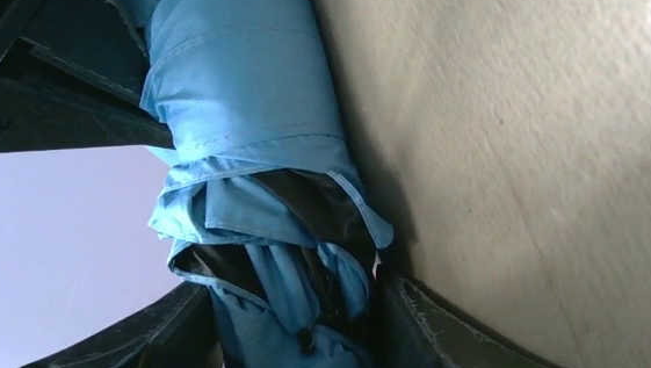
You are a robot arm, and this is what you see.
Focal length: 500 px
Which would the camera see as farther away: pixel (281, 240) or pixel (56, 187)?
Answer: pixel (56, 187)
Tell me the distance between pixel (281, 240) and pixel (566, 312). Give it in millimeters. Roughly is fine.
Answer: Just about 64 millimeters.
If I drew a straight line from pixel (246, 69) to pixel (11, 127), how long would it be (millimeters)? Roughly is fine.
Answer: My estimate is 65 millimeters.
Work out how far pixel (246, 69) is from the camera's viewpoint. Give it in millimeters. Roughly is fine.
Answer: Roughly 128 millimeters from the viewpoint.
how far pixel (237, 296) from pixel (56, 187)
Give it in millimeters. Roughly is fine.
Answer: 741 millimeters or so.
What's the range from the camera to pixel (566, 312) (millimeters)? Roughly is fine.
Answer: It's 74 millimeters away.
